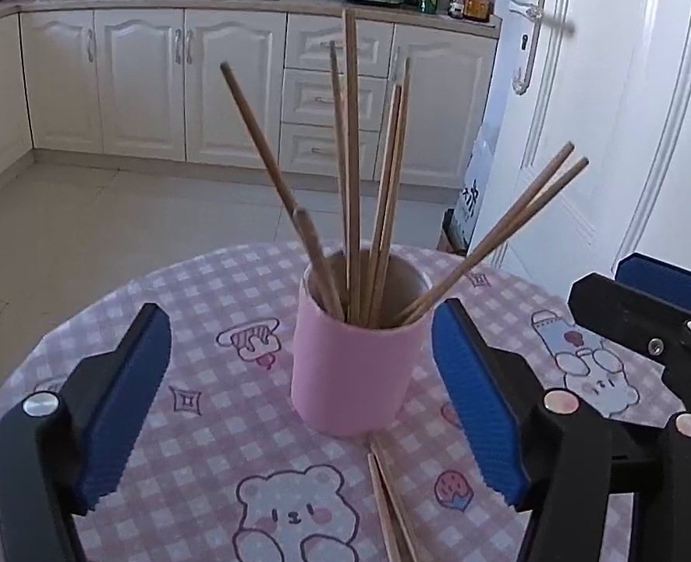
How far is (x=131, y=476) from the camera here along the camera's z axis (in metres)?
0.270

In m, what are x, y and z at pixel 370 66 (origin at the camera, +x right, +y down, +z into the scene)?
(0.105, -0.795, 1.681)

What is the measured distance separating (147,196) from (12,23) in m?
0.988

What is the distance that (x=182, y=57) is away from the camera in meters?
1.647

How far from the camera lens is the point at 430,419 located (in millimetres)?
342

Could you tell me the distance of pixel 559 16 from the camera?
2.170ft

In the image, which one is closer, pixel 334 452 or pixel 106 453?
pixel 106 453

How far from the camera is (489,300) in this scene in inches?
17.97

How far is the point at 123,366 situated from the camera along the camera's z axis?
0.092 meters

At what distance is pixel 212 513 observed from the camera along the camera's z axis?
0.862 ft

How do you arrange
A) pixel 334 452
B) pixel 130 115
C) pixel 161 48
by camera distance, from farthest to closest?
pixel 130 115
pixel 161 48
pixel 334 452

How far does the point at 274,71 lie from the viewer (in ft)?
5.561

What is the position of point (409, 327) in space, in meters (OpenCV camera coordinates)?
(0.035, 0.026, 0.263)

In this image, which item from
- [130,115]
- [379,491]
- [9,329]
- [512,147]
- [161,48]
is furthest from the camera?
[130,115]

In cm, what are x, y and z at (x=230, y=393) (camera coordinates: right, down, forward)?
(-8.1, 8.4, 33.9)

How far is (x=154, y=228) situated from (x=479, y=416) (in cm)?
171.8

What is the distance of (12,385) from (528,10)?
836 mm

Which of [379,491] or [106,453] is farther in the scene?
[379,491]

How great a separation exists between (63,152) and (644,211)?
2.235 metres

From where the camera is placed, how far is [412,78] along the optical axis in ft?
5.597

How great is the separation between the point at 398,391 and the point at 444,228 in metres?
1.331

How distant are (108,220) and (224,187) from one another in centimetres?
51.0

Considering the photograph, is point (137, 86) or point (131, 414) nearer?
point (131, 414)
